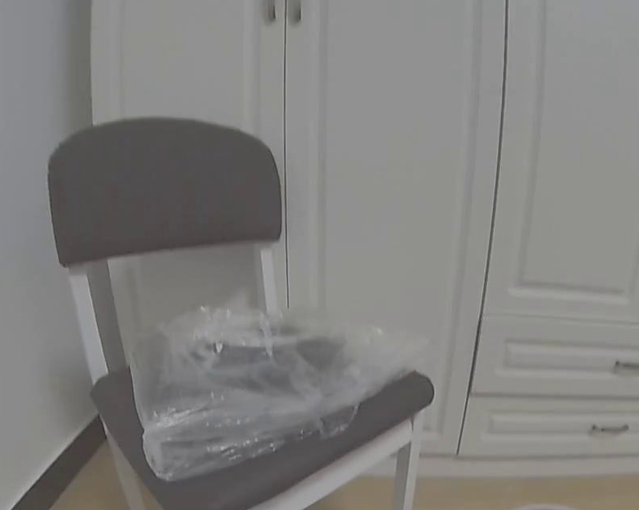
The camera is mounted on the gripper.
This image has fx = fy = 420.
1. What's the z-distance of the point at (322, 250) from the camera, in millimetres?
829 mm
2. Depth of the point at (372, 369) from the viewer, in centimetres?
48.8 cm
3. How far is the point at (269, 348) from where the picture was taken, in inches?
23.2 in
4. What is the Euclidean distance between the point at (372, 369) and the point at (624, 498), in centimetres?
88.3 cm
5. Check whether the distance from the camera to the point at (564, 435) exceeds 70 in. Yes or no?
No
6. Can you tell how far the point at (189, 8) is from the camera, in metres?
0.771 m
